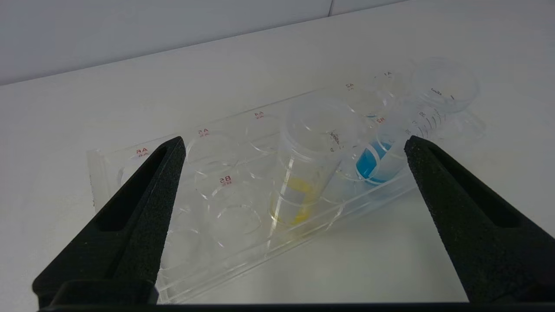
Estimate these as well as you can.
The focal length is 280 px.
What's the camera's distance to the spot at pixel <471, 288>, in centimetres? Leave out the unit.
7.8
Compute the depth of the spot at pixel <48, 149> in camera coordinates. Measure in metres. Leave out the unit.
0.235
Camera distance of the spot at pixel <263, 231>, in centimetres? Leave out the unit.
21.2
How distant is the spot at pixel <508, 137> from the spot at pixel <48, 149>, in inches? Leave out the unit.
17.4
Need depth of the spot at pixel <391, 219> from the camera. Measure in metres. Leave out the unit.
0.228
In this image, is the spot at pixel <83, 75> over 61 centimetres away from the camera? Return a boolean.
False
